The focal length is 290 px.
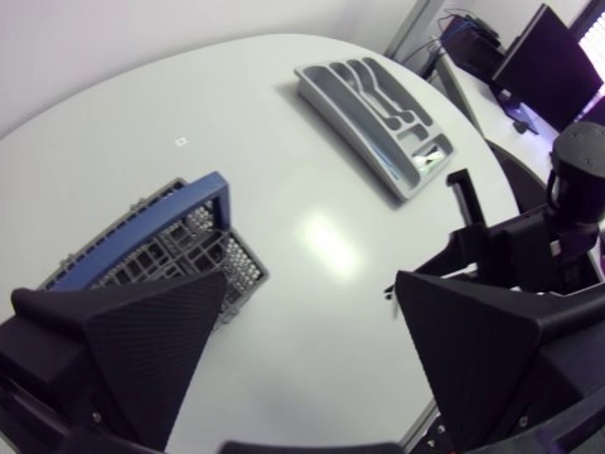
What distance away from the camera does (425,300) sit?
86mm

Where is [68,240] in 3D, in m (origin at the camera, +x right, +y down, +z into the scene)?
(-0.347, 0.028, 0.320)

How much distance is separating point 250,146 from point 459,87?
3.156ft

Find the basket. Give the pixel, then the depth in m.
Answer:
(159, 252), 0.253 m

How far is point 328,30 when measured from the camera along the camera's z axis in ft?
2.781

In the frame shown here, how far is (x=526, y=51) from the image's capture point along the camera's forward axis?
69.8 cm

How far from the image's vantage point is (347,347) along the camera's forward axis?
38.7 centimetres

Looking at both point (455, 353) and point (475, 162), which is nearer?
point (455, 353)

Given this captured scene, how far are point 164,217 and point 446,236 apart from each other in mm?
533

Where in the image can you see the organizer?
(376, 106)

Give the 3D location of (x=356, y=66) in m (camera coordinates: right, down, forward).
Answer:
(0.135, -0.406, 0.633)

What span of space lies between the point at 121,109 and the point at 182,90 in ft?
0.432

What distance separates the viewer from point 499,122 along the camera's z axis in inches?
36.11

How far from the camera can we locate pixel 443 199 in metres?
0.581

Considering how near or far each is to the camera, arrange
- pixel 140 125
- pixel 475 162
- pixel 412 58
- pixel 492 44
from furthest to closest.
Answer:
pixel 412 58 > pixel 492 44 > pixel 475 162 > pixel 140 125

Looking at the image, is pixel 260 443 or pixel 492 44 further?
pixel 492 44

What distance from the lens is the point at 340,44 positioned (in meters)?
0.754

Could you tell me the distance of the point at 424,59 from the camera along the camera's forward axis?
126.2 cm

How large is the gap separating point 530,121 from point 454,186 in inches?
58.33
